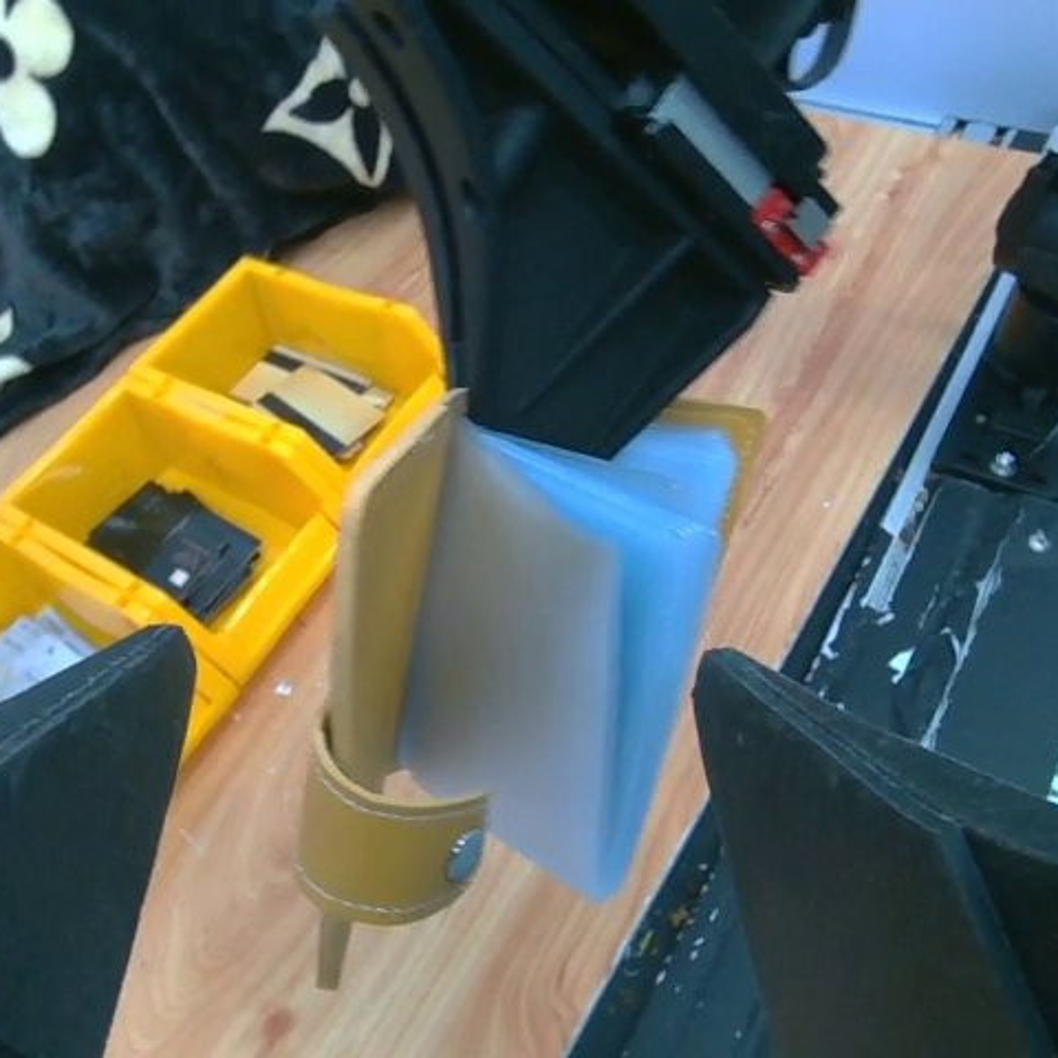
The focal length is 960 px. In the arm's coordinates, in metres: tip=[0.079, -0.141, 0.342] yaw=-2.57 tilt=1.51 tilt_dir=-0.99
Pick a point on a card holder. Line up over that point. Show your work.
Card holder: pixel (514, 629)
Spot straight below the gripper: (568, 1030)
Error right in the picture ≈ 0.009 m (measured parallel to the ground, though from here the point appears left of the landing spot)
Error up in the picture ≈ 0.033 m
Picture right, in the arm's axes = (cos(yaw), sin(yaw)) = (cos(-2.57), sin(-2.57)) = (-0.841, -0.541)
Picture up, in the arm's axes = (-sin(yaw), cos(yaw)) = (0.541, -0.841)
Move = error right × picture right + error up × picture up = 0.009 × (-0.841, -0.541) + 0.033 × (0.541, -0.841) = (0.010, -0.033) m
New position = tip + move = (0.079, -0.141) + (0.010, -0.033) = (0.089, -0.174) m
Length of the move = √(0.010² + (-0.033)²) = 0.034 m
Already lined up (within 0.02 m)? 0.034 ≥ 0.02, so no
